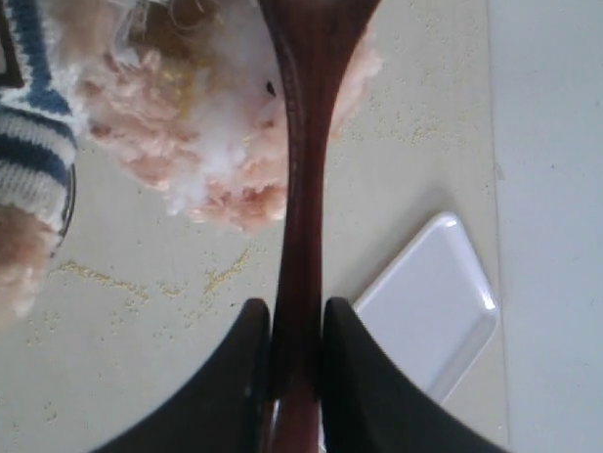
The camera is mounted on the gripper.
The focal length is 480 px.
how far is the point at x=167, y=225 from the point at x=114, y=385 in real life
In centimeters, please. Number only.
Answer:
12.0
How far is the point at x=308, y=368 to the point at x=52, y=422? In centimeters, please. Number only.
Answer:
30.0
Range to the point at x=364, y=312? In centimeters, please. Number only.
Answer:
47.7
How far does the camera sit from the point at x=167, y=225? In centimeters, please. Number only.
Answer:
35.1
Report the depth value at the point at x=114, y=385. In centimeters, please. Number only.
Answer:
35.2
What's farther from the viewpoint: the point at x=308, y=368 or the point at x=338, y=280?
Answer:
point at x=338, y=280
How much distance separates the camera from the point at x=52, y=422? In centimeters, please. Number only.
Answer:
33.2
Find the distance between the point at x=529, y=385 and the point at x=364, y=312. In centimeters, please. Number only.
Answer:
30.6
